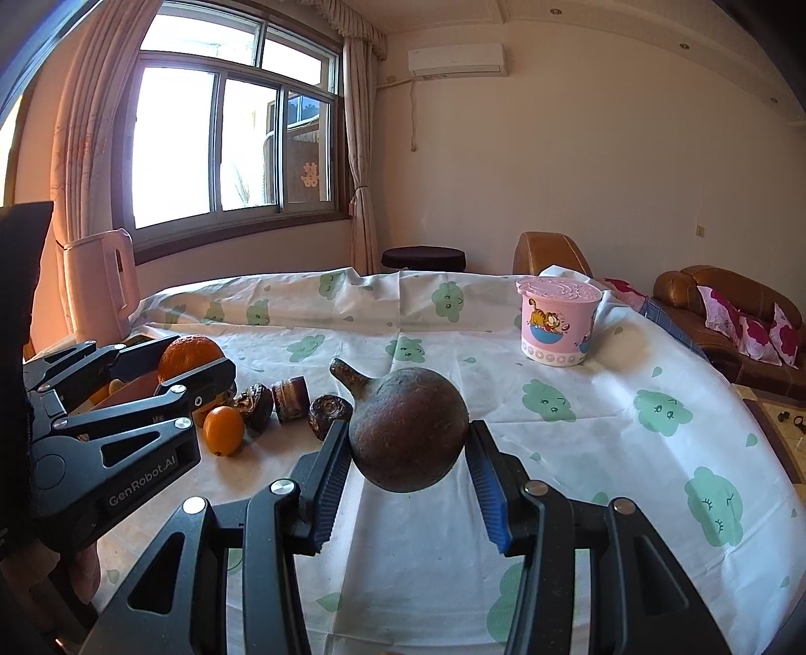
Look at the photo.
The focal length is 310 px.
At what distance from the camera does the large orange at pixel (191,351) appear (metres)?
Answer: 0.143 metres
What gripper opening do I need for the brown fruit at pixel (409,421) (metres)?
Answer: 0.041 metres
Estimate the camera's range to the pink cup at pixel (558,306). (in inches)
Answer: 11.5 inches
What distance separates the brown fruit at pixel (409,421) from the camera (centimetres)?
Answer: 9.7 centimetres
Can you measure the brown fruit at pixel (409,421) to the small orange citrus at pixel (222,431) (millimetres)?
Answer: 170 millimetres
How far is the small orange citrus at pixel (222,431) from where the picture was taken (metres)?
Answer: 0.191 metres
